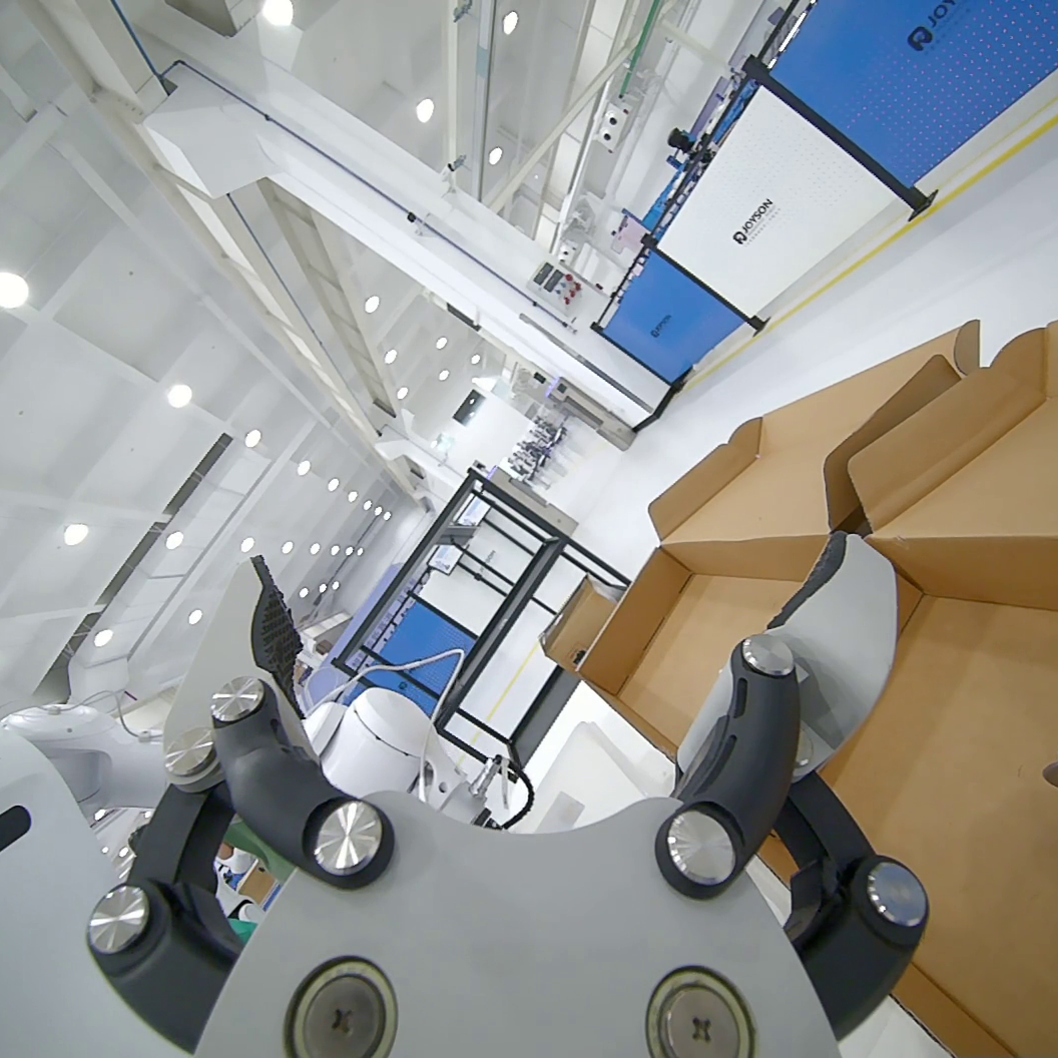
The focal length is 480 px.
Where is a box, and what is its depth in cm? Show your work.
Pixel: (592, 600)
Edges: (553, 659), (602, 584)
Size in the image = sqrt((602 - 553)^2 + (659 - 584)^2) = 90 px
Actual size ≈ 29.2 cm
Distance from the camera = focal length * actual size / size in the image = 480 * 29.2 / 90 = 155.7 cm
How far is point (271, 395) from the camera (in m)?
4.328
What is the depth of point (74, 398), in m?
2.744
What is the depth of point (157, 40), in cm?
203.6
